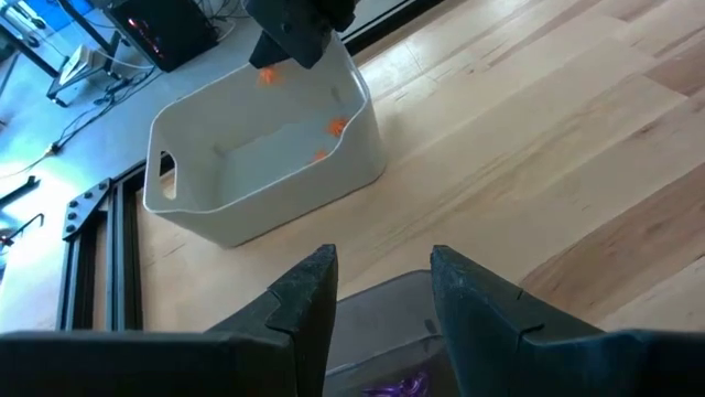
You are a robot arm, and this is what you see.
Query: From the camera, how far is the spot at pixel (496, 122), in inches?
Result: About 12.1 in.
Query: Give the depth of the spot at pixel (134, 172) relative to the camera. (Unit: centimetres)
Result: About 41.9 cm.
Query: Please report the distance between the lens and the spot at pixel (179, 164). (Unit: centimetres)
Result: About 34.8 cm.
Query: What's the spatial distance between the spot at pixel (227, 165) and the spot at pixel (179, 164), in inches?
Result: About 2.0 in.
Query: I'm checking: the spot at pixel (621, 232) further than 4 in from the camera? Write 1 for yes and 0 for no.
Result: 1
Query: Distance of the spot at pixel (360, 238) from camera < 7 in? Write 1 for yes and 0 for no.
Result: 0
